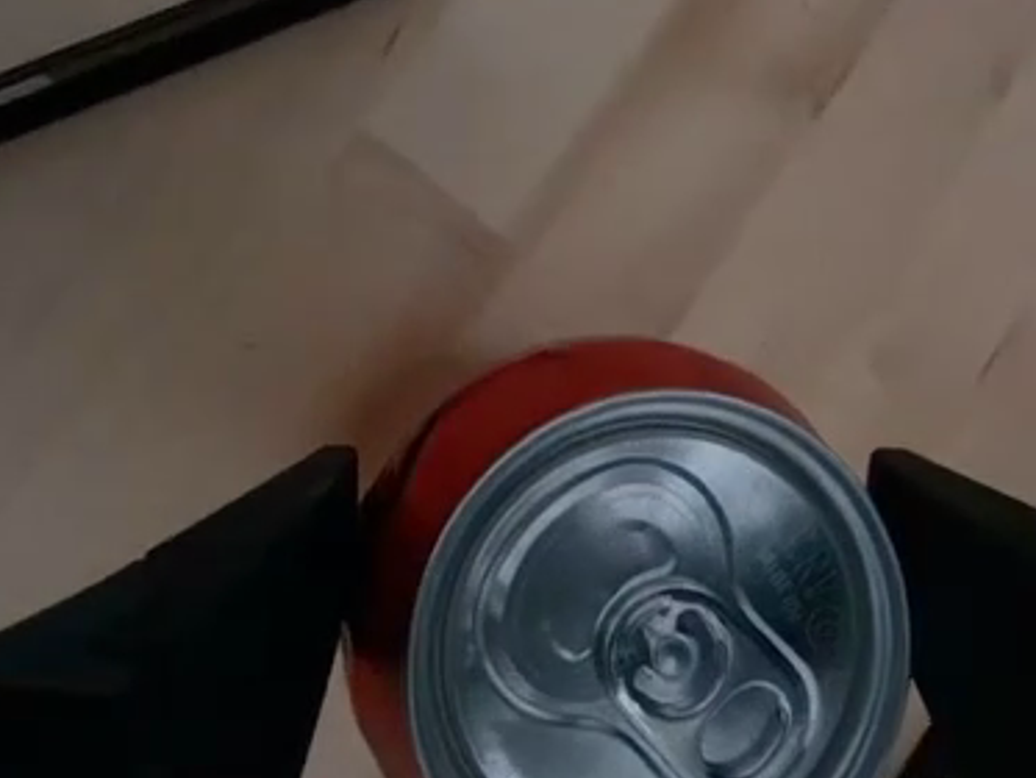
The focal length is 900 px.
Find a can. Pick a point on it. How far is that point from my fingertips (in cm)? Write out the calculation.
Where the fingertips would meet: pixel (617, 497), depth ≈ 11.0 cm
Can: pixel (629, 637), depth ≈ 9.3 cm
Ahead = object depth − fingertip depth = 9.3 − 11.0 = -1.7 cm
Right of the fingertips ≈ 0.0 cm
Down from the fingertips ≈ 1.2 cm
Straight-line distance = √(ahead² + right² + down²) = √((-1.7)² + 0.0² + 1.2²) = 2.1 cm
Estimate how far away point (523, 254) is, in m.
0.21
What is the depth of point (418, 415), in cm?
20.7
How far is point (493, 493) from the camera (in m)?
0.09
